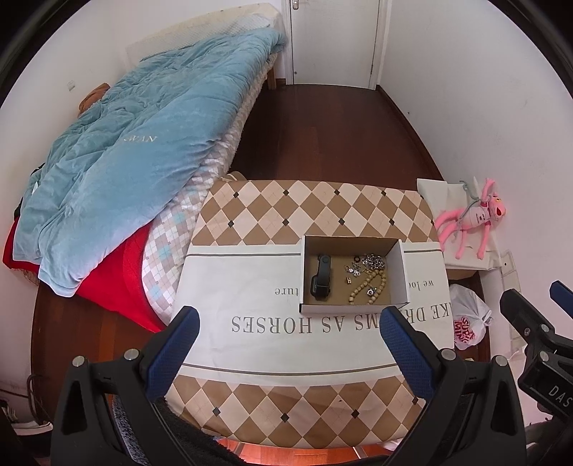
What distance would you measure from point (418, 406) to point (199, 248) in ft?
1.824

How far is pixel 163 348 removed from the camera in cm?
7.1

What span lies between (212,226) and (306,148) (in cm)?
102.0

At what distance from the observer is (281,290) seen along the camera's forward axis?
40.0 centimetres

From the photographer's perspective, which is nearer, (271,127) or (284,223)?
(284,223)

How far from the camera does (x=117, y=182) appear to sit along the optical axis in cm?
34.6

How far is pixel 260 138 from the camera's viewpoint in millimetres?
1348

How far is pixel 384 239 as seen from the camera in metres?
0.367

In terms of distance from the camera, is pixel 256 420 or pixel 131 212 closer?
pixel 256 420

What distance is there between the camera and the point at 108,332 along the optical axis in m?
0.747

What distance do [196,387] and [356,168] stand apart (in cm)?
125.2

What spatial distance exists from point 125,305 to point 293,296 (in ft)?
1.492

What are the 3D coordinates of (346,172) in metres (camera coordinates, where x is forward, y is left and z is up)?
(1.172, -0.328, 0.404)

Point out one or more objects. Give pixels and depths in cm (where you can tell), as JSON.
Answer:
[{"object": "checked cloth", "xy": [287, 215], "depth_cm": 48.0}, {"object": "silver chain", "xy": [374, 261]}, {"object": "blue quilt", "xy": [143, 143], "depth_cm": 38.6}, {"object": "red blanket", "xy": [118, 280], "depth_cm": 37.6}, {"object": "black watch", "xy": [321, 278], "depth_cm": 35.7}, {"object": "small open cardboard box", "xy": [402, 276], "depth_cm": 33.9}]

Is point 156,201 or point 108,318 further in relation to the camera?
point 108,318

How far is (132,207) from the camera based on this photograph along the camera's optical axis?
367 millimetres

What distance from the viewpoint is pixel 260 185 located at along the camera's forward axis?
52.6cm

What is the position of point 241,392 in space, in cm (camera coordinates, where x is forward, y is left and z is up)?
(31.0, 8.0, -25.7)
